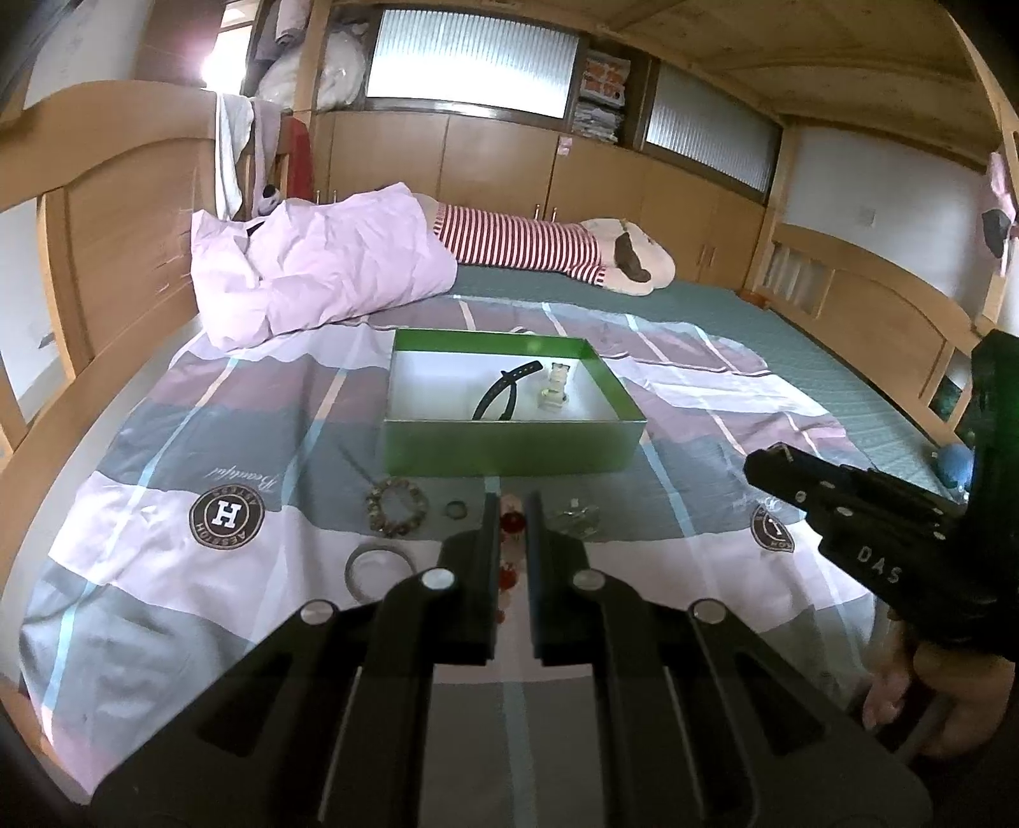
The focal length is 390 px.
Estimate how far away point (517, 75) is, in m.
1.03
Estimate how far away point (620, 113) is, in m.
1.30
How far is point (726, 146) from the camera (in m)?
1.23
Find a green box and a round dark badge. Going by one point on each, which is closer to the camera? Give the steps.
Green box: at (440, 372), depth ~ 54.3 cm
Round dark badge: at (228, 516), depth ~ 29.0 cm
Comparison: 29.0 < 54.3
Answer: round dark badge
